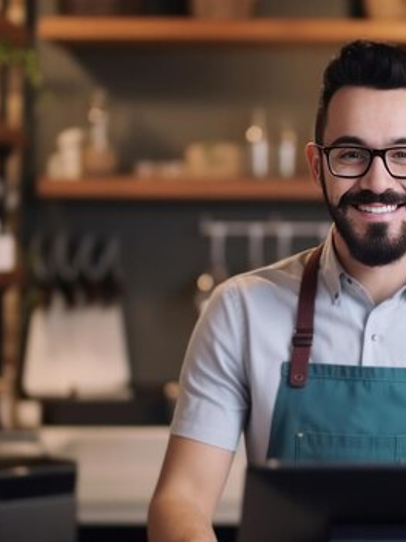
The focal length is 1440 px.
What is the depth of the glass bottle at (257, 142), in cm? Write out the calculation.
Edges: (254, 108), (262, 178)
Actual size ~ 24.7 cm
Size in the image = sqrt((262 - 254)**2 + (178 - 108)**2) = 70 px
Distance from the camera = focal length * actual size / size in the image = 1440 * 24.7 / 70 = 508.1 cm
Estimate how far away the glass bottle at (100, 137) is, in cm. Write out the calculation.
Edges: (100, 87), (100, 175)
Actual size ~ 31.4 cm
Size in the image = 175 - 87 = 88 px
Distance from the camera = focal length * actual size / size in the image = 1440 * 31.4 / 88 = 513.8 cm
